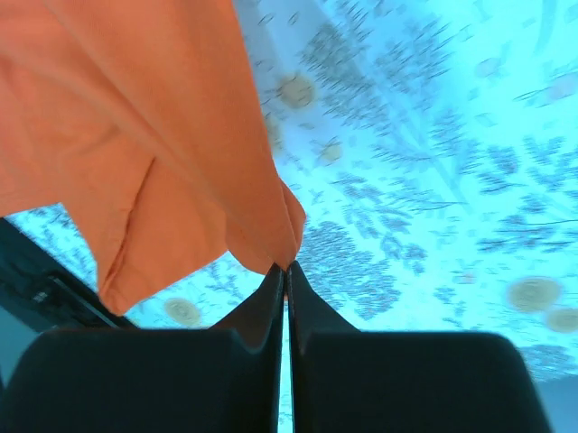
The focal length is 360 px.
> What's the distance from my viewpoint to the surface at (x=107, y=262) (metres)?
about 0.309 metres
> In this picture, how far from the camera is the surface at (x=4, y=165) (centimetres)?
about 28.1 centimetres
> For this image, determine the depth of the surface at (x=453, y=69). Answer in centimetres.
about 19.6 centimetres
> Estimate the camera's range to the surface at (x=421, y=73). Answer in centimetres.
about 19.9 centimetres
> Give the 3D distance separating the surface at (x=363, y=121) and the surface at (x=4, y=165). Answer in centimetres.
about 28.2 centimetres
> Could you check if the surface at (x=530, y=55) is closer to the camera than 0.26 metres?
yes
